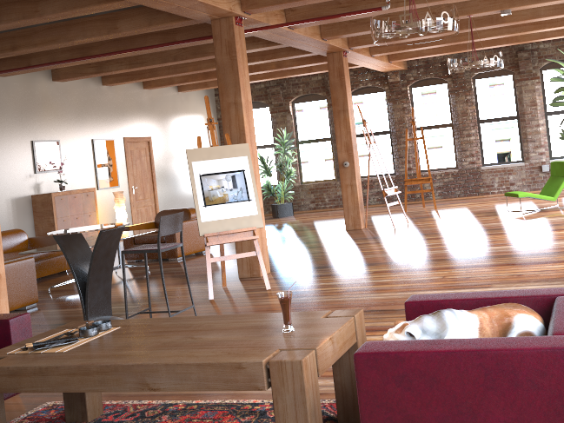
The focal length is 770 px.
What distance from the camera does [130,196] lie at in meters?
15.5

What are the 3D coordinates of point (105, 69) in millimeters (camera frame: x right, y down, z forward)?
(-2976, -2411, 13043)

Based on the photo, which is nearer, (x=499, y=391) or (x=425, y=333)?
(x=499, y=391)

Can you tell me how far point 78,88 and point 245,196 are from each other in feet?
23.0

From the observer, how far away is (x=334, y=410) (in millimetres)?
4094

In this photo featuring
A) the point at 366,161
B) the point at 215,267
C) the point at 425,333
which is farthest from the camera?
the point at 366,161

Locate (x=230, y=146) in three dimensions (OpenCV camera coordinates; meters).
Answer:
(-0.56, -0.71, 8.42)

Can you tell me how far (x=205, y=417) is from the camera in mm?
4261

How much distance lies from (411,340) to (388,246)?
765cm

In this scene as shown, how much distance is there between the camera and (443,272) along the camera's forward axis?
314 inches

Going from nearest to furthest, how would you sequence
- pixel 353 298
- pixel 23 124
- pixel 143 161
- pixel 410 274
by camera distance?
pixel 353 298 < pixel 410 274 < pixel 23 124 < pixel 143 161

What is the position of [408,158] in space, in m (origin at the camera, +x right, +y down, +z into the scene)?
(2.94, -1.22, 17.65)

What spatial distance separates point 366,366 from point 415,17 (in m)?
4.28

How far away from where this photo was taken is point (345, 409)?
386cm

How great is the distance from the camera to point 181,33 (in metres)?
10.8

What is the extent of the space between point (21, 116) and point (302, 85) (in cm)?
753

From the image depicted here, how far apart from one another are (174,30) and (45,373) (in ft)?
26.3

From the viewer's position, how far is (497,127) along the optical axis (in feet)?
55.8

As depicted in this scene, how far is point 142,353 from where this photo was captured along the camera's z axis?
11.6 ft

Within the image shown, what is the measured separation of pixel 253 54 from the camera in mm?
13610

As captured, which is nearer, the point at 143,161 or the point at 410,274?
the point at 410,274

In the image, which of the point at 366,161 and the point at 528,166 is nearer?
the point at 528,166

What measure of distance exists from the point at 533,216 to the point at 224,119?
18.6 ft
